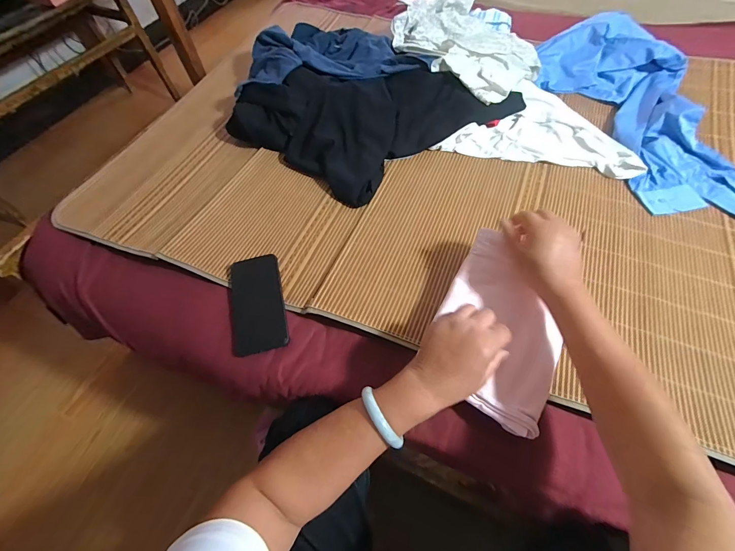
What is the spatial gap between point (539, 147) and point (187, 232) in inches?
28.92

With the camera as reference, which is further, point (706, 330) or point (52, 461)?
point (52, 461)

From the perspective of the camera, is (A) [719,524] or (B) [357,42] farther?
(B) [357,42]

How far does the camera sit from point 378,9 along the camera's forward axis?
1116 mm

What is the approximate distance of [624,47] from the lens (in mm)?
829

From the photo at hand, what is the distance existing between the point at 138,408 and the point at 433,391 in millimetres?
918

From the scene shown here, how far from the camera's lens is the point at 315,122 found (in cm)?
74.7

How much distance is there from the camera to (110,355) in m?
1.005

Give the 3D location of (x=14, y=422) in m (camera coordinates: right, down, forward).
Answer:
(-1.010, 0.421, 0.968)

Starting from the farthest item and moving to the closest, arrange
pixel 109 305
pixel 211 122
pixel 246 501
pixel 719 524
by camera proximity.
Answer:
pixel 211 122 > pixel 109 305 > pixel 246 501 > pixel 719 524

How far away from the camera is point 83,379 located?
97.6cm

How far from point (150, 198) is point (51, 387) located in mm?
766

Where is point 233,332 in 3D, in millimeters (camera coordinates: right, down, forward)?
(-210, 89, 529)

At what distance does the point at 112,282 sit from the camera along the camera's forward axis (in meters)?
0.595

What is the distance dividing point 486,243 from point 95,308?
2.217 ft

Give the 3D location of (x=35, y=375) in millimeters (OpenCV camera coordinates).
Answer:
(-987, 298, 1003)

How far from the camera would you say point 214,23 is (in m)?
2.101

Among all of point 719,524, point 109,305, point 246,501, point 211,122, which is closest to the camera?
point 719,524

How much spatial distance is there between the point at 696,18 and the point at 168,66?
6.726ft

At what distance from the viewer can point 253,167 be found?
0.730m

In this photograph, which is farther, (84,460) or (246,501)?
(84,460)

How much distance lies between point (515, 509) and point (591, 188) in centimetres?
58.9

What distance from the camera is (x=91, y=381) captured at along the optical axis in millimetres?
975
